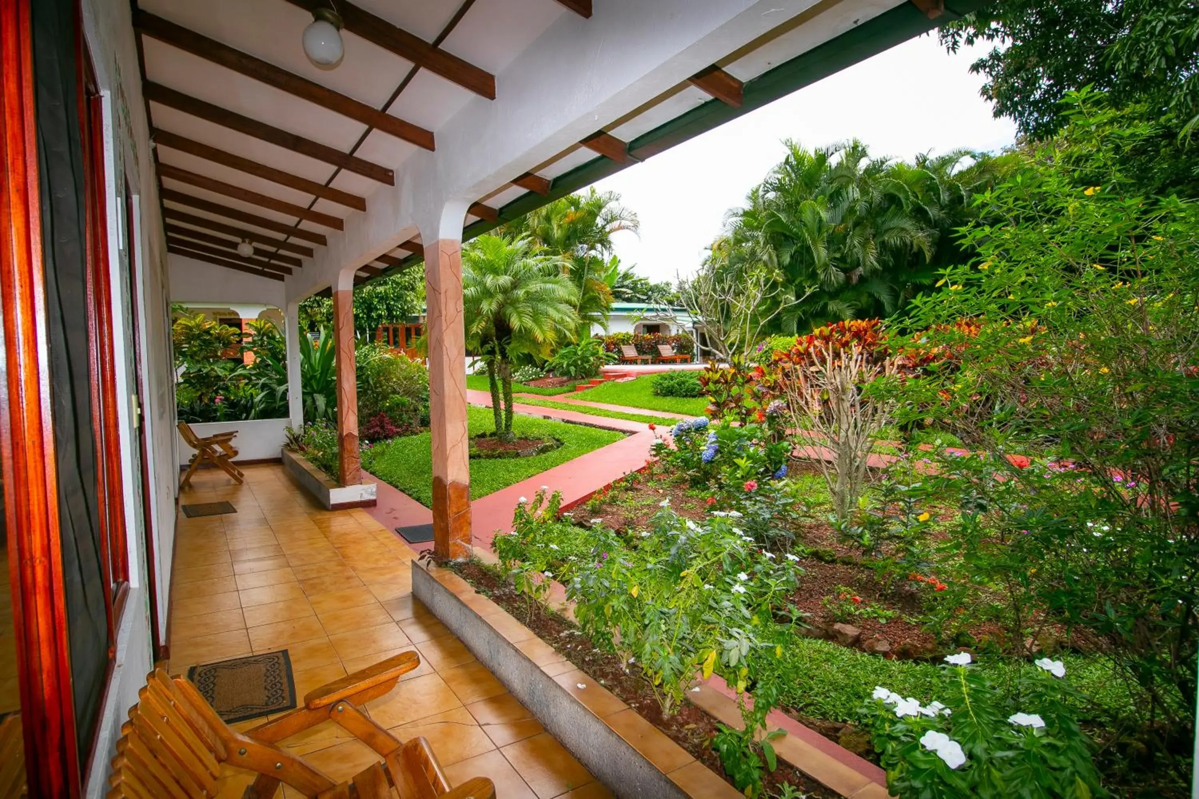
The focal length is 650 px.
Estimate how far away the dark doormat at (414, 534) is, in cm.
643.8
